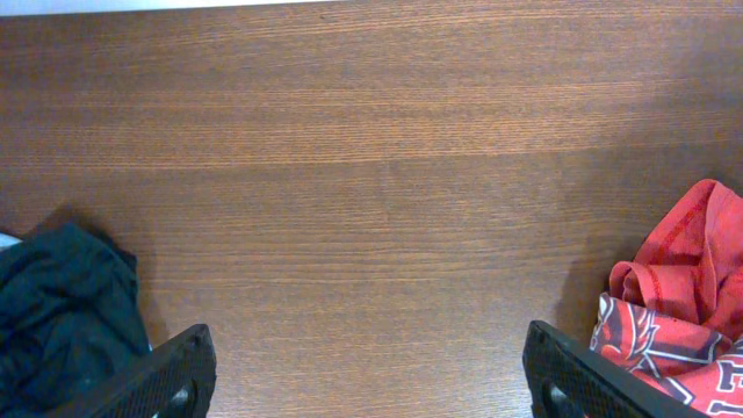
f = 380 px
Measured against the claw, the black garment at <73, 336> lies left.
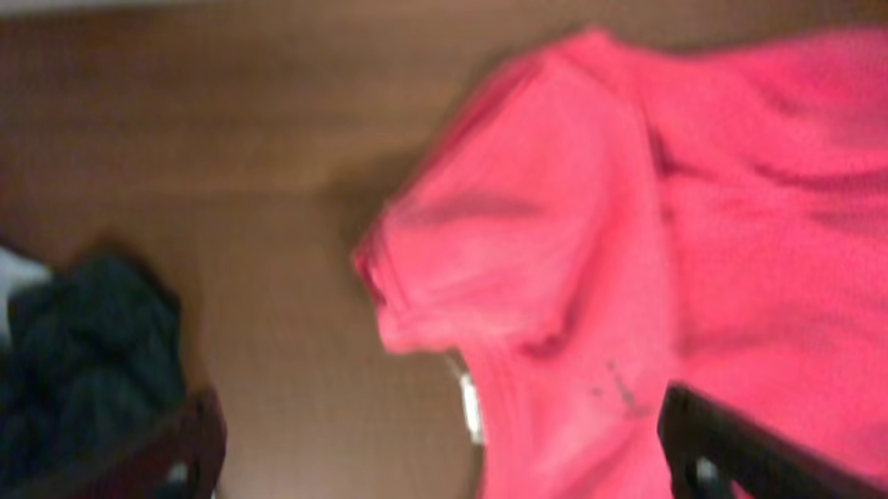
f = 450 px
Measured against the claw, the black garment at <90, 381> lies left.
